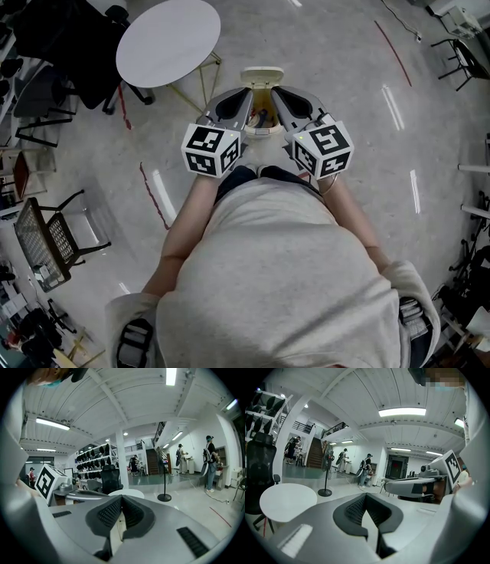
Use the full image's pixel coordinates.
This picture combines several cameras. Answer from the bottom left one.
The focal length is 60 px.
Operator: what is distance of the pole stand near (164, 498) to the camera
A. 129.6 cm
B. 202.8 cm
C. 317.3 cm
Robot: A
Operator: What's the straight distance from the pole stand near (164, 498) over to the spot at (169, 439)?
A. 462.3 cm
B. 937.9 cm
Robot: A
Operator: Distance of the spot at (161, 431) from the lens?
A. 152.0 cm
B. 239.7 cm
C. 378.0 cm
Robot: C
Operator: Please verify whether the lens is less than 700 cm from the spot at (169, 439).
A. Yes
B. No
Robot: A
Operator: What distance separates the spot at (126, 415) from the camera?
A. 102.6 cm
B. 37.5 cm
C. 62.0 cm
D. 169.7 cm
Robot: D
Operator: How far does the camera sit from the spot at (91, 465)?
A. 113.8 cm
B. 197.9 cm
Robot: B
